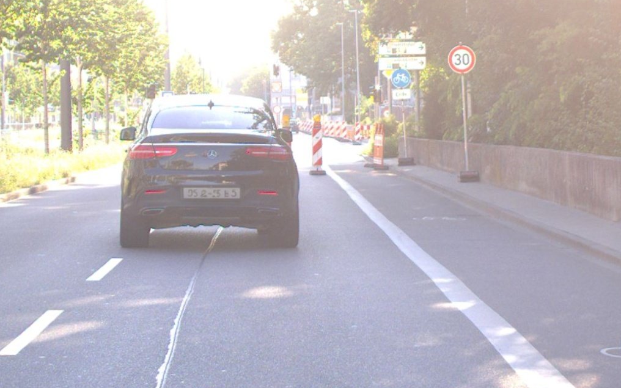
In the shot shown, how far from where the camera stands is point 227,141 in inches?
888

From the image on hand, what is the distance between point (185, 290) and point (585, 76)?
19.7 meters

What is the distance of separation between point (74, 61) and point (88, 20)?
116 cm

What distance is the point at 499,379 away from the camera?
11912mm

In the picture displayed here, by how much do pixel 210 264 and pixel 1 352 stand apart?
26.2 ft

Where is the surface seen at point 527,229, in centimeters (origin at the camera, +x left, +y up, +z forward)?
(-290, -47, 2809)

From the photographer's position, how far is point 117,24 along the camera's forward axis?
2587 inches

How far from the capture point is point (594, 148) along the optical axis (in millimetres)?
32222

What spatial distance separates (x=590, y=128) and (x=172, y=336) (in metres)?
18.6

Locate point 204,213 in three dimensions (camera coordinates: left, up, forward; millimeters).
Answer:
(1119, -204, 22123)

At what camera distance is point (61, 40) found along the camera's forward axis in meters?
56.6

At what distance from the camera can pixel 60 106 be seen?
56455mm

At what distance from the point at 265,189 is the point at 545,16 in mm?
19560

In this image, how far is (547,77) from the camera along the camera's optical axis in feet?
148

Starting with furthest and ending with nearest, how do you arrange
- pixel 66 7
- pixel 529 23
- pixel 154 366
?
pixel 66 7, pixel 529 23, pixel 154 366

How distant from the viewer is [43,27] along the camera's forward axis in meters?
46.8

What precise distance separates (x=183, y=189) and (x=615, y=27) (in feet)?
45.9

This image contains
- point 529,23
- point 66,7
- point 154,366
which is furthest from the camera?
point 66,7

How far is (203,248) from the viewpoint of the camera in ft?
77.8

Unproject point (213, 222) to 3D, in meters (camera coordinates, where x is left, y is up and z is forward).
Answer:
(1.06, -0.31, 22.68)

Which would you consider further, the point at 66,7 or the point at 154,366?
the point at 66,7

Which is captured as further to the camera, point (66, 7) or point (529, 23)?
point (66, 7)
